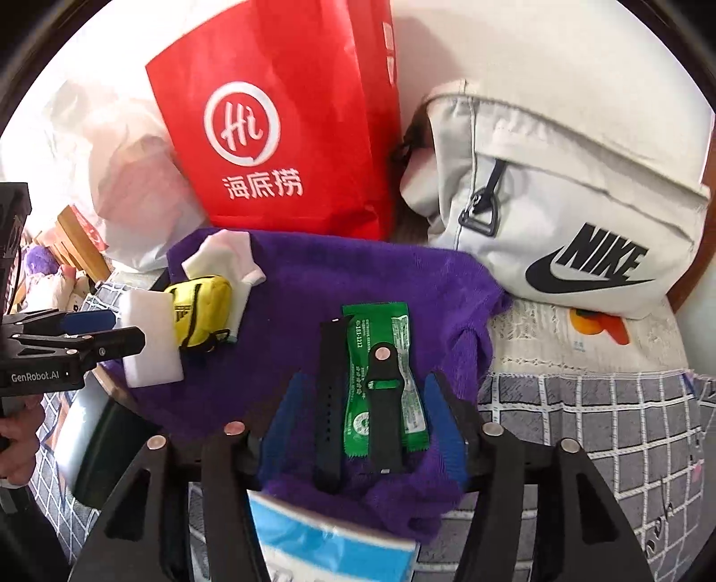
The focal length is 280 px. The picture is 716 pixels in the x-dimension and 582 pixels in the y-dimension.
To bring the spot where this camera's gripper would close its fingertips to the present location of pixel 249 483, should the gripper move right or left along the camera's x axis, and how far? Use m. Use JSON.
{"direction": "left", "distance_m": 0.033}

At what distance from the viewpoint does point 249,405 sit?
7.45 inches

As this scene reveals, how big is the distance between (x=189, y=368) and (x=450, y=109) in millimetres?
307

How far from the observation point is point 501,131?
0.152 metres

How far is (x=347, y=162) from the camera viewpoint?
0.200 m

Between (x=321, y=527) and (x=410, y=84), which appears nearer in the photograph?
(x=321, y=527)

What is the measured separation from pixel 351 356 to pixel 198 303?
0.460ft

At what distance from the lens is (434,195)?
0.221 m

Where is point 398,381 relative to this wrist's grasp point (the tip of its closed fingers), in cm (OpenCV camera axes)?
(2.3, 1.6, 5.2)

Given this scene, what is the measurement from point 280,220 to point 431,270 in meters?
0.158

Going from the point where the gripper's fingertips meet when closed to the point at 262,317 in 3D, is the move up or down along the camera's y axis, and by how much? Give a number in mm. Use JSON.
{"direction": "up", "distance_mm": 25}

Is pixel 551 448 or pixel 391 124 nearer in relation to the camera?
pixel 551 448

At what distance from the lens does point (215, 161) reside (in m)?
0.222

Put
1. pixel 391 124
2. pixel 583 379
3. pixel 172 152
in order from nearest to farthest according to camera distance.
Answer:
pixel 583 379, pixel 391 124, pixel 172 152

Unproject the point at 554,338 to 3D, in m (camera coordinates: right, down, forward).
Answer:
(0.169, 0.030, 0.201)

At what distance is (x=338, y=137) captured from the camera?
18.4cm

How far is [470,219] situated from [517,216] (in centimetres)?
3.9

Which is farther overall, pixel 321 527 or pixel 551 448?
pixel 321 527

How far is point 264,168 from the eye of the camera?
8.60 inches

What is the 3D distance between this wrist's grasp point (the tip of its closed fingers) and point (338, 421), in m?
0.062

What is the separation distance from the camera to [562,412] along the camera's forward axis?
157 millimetres

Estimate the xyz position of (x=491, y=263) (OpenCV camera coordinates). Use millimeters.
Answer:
(106, -34, 210)

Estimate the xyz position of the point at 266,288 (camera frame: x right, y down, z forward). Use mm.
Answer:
(-97, -16, 263)

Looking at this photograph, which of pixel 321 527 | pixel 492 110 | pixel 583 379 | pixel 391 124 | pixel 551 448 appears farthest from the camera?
pixel 391 124

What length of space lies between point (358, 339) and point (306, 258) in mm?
103

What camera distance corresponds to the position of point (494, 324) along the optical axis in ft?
0.716

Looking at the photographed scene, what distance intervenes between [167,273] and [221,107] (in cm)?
20.0
